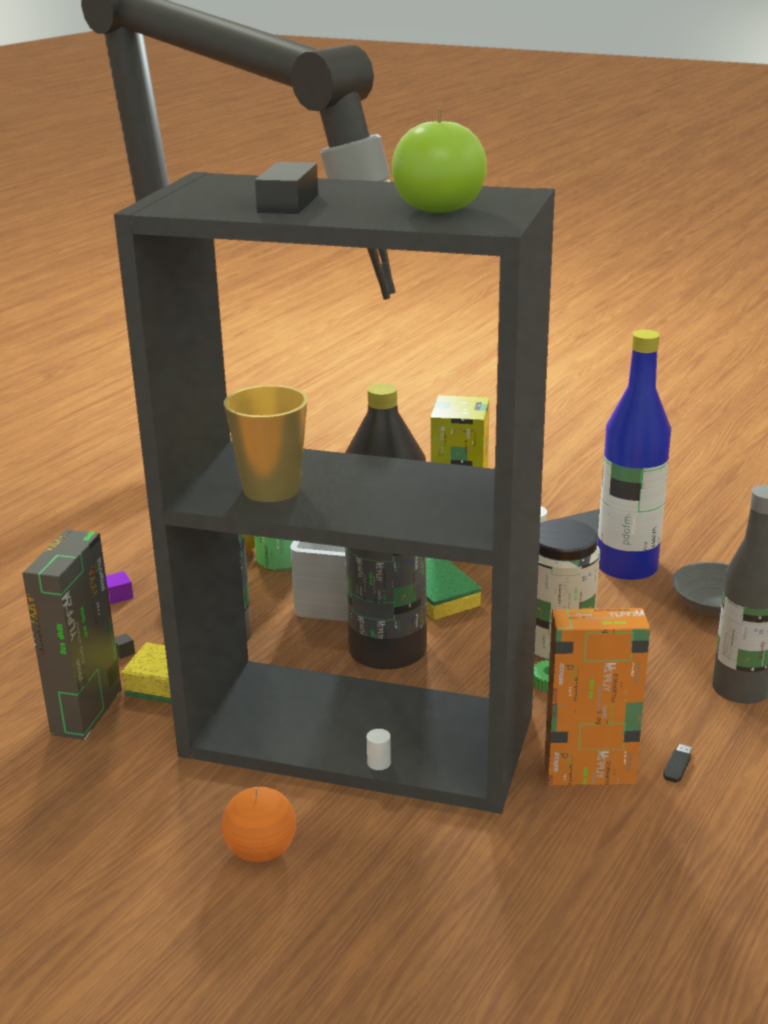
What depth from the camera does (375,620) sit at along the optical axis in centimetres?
134.2

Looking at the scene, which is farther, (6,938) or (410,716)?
(410,716)

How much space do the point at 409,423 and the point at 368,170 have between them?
0.64 meters

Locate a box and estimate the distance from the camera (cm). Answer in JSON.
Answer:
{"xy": [73, 633], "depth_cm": 122.0}

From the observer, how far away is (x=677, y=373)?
83.99 inches

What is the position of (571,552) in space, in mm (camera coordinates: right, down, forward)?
(196, 42, 1310)

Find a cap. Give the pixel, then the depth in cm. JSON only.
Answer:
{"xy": [378, 749], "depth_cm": 118.4}

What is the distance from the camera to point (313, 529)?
1.08m

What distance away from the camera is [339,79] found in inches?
52.81

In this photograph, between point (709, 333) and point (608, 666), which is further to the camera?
point (709, 333)

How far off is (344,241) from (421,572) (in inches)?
18.78

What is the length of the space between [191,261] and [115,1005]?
2.034ft

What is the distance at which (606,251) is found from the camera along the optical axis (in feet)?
9.18

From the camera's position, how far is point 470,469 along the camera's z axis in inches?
46.19

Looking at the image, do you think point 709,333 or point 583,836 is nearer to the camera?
point 583,836

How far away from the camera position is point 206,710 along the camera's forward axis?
126.2cm

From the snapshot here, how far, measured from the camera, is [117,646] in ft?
4.57

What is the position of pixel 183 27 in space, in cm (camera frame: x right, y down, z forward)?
(-23.6, -57.0, 147.5)

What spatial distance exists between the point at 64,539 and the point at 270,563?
358 mm
